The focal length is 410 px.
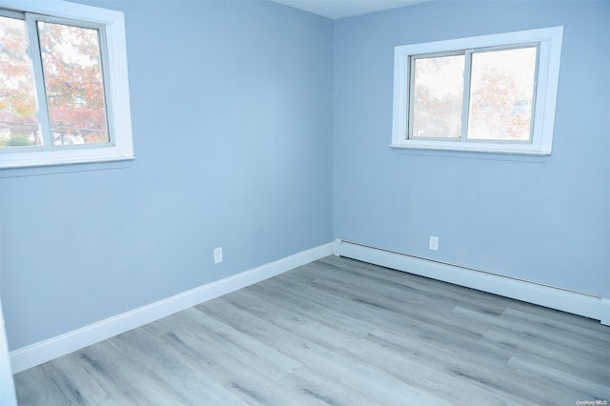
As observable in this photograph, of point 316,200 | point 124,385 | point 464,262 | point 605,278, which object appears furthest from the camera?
point 316,200

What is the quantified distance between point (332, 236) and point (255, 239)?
1.10 m

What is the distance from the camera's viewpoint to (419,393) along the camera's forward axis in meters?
2.17

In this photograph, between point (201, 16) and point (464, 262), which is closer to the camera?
point (201, 16)

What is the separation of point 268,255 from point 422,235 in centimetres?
144

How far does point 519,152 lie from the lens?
3092mm

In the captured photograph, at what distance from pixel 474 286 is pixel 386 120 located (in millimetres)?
1682

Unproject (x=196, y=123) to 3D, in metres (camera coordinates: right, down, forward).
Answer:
(-0.82, -0.60, 3.07)

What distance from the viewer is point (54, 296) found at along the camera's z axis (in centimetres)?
249

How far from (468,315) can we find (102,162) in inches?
109

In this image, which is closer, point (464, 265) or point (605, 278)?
point (605, 278)

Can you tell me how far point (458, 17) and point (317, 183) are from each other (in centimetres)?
194

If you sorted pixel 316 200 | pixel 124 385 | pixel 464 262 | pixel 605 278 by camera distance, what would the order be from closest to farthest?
1. pixel 124 385
2. pixel 605 278
3. pixel 464 262
4. pixel 316 200

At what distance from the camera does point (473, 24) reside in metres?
3.21

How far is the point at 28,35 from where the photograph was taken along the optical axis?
228cm

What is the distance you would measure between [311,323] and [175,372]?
39.1 inches

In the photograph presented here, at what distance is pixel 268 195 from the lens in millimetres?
3711

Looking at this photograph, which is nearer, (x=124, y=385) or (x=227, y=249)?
(x=124, y=385)

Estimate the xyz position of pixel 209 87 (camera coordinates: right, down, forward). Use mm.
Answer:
(-732, -885, 3109)

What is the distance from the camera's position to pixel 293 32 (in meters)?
3.70

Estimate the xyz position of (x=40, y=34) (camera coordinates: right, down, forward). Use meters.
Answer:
(-1.52, -0.97, 2.34)

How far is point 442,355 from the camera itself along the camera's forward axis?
2.53 m

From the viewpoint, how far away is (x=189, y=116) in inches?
119
